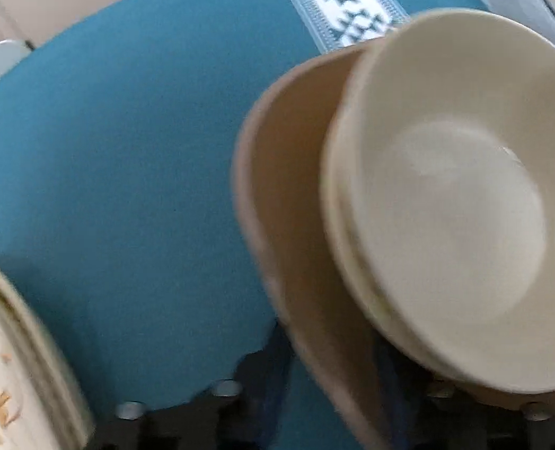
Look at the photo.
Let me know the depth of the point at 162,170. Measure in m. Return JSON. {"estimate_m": 0.166}
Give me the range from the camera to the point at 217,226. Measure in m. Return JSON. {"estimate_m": 0.154}
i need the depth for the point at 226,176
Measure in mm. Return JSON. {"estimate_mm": 162}
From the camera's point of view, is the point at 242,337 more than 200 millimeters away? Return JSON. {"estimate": false}
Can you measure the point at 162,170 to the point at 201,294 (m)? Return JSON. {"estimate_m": 0.069}
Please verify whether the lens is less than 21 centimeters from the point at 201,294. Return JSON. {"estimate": true}
